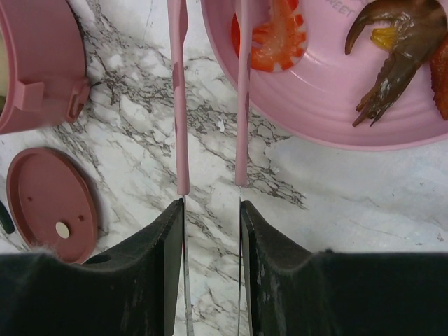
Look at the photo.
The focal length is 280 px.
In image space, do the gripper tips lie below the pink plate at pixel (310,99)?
Yes
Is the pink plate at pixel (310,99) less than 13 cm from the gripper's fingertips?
Yes
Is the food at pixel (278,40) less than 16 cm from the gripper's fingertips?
Yes
